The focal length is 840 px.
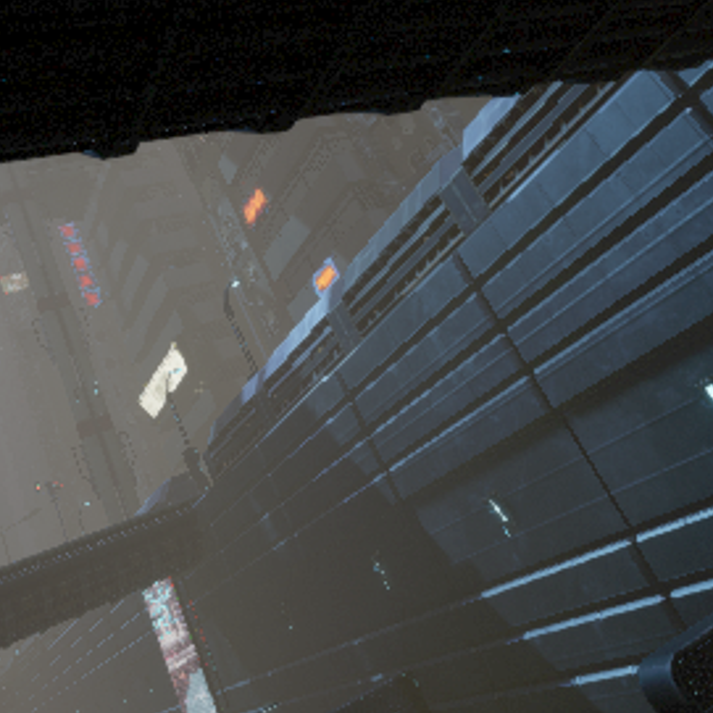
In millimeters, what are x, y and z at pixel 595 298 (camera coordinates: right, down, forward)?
(4055, -1192, 15687)

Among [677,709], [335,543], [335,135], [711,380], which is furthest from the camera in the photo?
[335,135]

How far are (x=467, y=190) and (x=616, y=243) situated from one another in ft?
12.0

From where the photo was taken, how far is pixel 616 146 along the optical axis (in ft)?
47.0

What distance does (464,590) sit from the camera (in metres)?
21.5

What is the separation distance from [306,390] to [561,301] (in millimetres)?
10609

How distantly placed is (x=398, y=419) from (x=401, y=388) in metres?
0.86

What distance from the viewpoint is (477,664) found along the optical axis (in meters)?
21.6

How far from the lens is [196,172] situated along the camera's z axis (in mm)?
49983

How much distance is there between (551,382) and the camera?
17.1 metres

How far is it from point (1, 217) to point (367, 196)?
37972 millimetres

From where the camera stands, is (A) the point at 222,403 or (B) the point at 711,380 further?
(A) the point at 222,403

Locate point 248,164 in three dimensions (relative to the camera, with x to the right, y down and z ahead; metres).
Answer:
(-5.63, -10.13, 42.80)

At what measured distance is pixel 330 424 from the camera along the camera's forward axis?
23869 millimetres

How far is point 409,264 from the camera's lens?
20.0 meters

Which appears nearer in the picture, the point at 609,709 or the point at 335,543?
the point at 609,709

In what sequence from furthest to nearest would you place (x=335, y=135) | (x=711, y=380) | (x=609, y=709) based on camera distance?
(x=335, y=135)
(x=609, y=709)
(x=711, y=380)

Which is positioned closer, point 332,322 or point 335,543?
point 332,322

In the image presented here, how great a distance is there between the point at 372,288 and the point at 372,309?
1.82ft

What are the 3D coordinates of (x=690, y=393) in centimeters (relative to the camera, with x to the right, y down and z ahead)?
(524, 35, 1515)

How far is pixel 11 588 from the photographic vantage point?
29143 mm

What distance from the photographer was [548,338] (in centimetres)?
1683

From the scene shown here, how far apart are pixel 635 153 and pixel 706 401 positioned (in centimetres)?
401
